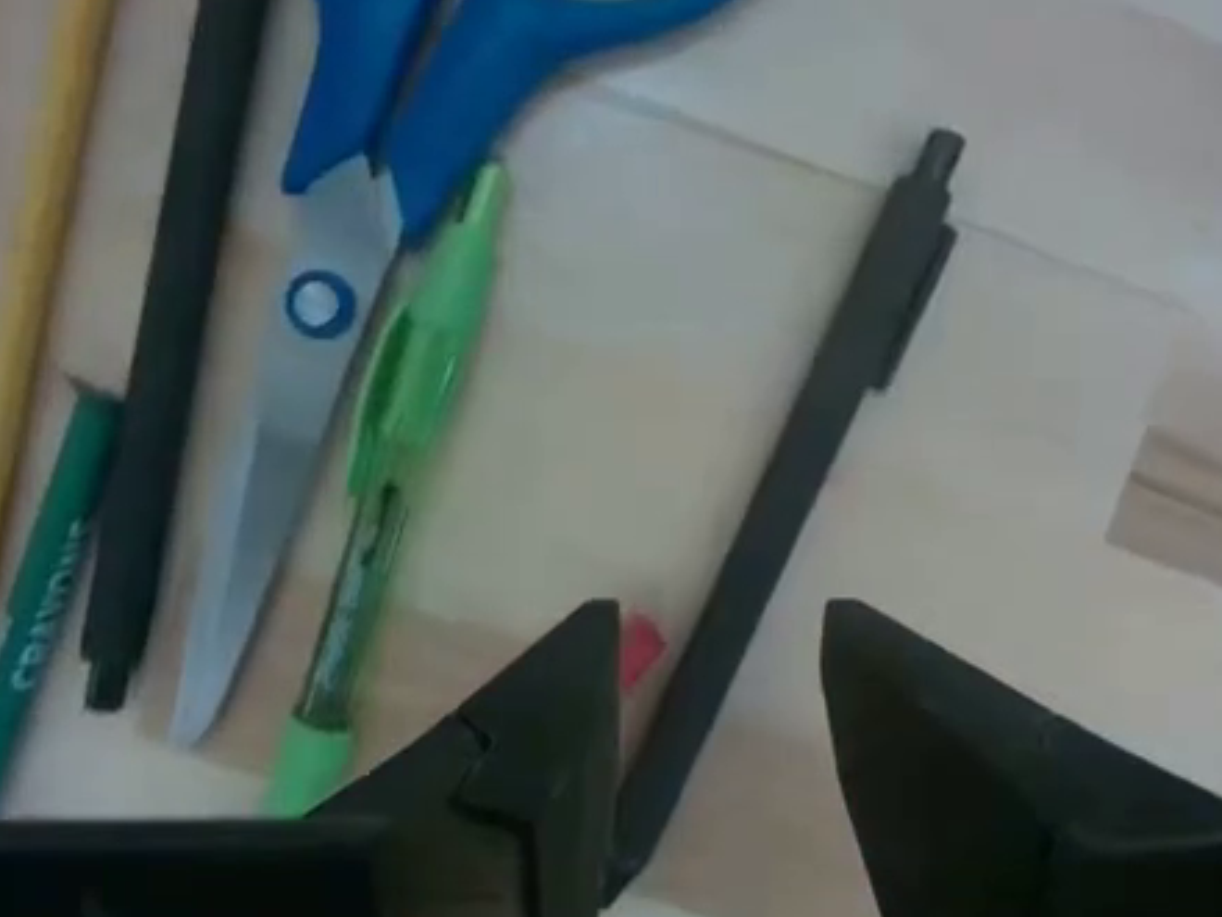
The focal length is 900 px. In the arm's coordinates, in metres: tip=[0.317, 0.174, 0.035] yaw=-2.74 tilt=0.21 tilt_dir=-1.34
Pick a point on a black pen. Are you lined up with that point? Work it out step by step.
Black pen: at (790, 490)
Going straight down, the gripper lands at: (687, 543)
Offset right in the picture ≈ 0.017 m
Offset up in the picture ≈ 0.010 m
Picture right, in the arm's axes = (cos(yaw), sin(yaw)) = (cos(-2.74), sin(-2.74)) = (-0.920, -0.391)
Picture up, in the arm's axes = (-sin(yaw), cos(yaw)) = (0.391, -0.920)
Move = offset right · picture right + offset up · picture up = 0.017 · (-0.920, -0.391) + 0.010 · (0.391, -0.920) = (-0.012, -0.016) m
New position = tip + move = (0.317, 0.174) + (-0.012, -0.016) = (0.305, 0.158) m
Distance to move = √((-0.012)² + (-0.016)²) = 0.02000 m
Lined up (within 0.02 m)? 0.02000 ≥ 0.02, so no
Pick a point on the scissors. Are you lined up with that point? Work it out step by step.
Scissors: at (401, 143)
Going straight down, the gripper lands at: (687, 543)
Offset right in the picture ≈ -0.047 m
Offset up in the picture ≈ 0.067 m
Picture right, in the arm's axes = (cos(yaw), sin(yaw)) = (cos(-2.74), sin(-2.74)) = (-0.920, -0.391)
Picture up, in the arm's axes = (-sin(yaw), cos(yaw)) = (0.391, -0.920)
Move = offset right · picture right + offset up · picture up = -0.047 · (-0.920, -0.391) + 0.067 · (0.391, -0.920) = (0.069, -0.043) m
New position = tip + move = (0.317, 0.174) + (0.069, -0.043) = (0.386, 0.131) m
Distance to move = √(0.069² + (-0.043)²) = 0.081 m
Lined up (within 0.02 m)? 0.081 ≥ 0.02, so no
